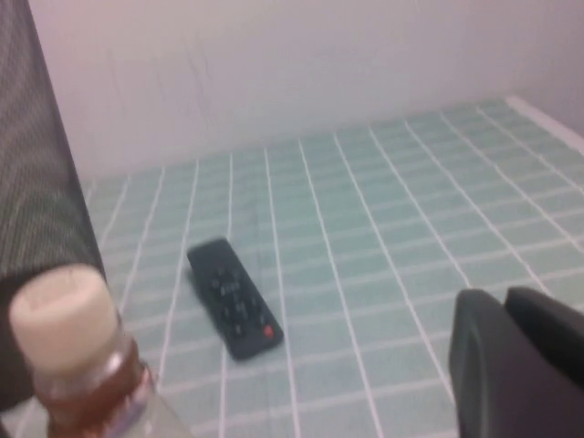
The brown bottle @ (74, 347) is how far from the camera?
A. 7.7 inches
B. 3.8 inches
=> A
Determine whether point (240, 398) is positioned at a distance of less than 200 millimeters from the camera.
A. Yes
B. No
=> B
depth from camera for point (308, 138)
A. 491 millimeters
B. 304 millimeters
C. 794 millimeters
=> C
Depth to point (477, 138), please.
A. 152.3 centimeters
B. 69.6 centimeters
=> B
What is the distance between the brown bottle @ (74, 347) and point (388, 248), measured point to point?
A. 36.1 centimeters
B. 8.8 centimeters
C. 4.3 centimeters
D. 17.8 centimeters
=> A
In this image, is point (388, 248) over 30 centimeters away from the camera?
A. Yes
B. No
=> A
